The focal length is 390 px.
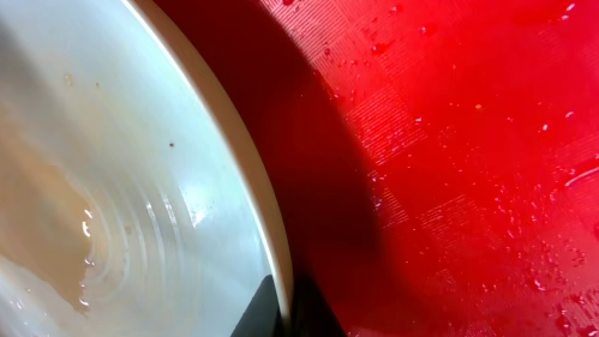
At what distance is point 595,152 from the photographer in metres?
0.06

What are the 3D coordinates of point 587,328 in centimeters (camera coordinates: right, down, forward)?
(5.3, 3.0, 7.5)

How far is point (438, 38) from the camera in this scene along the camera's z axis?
67 millimetres

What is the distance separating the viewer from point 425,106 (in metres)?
0.07

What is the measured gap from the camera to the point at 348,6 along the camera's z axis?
0.231 ft

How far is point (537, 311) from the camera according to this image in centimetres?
7.7

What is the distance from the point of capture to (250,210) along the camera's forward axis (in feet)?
0.30

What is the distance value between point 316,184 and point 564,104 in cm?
4.8

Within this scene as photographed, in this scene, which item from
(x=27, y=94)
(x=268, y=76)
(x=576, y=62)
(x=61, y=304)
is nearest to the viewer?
(x=576, y=62)

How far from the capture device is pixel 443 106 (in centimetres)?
7.0

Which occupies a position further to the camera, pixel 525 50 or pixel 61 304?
pixel 61 304

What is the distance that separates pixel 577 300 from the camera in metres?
0.07

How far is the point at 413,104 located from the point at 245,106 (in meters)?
0.04

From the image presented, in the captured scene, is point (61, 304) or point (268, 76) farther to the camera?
point (61, 304)

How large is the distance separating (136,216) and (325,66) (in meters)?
0.07

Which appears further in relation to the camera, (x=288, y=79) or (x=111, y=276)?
(x=111, y=276)

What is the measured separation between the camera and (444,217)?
7.8 centimetres

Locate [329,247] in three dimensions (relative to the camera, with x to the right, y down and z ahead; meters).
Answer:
(0.007, 0.018, 0.091)

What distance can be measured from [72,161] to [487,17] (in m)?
0.11

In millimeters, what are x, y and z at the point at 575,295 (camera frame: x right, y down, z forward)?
(51, 23, 73)

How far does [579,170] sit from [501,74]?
21 millimetres

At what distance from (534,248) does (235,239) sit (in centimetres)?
6.3

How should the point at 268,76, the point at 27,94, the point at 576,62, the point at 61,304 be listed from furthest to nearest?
1. the point at 61,304
2. the point at 27,94
3. the point at 268,76
4. the point at 576,62
